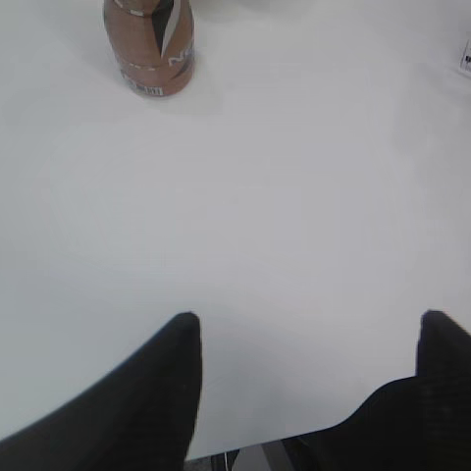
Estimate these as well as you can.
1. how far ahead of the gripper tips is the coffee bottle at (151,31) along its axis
Moving straight along its axis, the tool tip reaches the level of the coffee bottle at (151,31) after 0.219 m.
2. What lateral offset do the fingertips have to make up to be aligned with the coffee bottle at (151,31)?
To line the gripper up with the coffee bottle at (151,31), it needs to move 0.096 m left.
